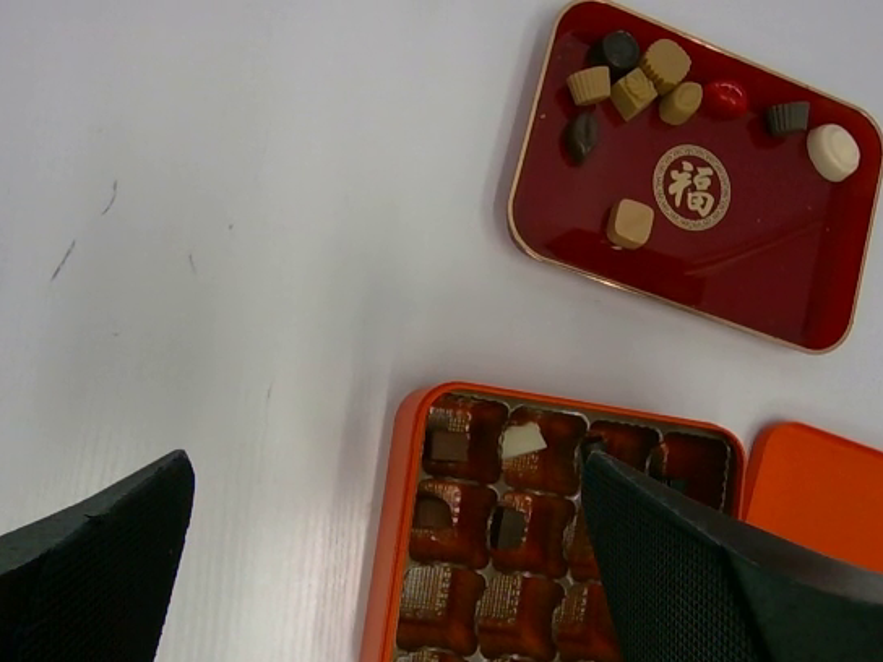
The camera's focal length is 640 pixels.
Cutting the print down the middle and keeping only the right piece, would you still have most of the tan chocolate near (664, 64)?
Options: yes | no
Answer: yes
To centre the tan chocolate near (664, 64) in the photo, should the camera be panned left or right?
Options: left | right
Answer: right
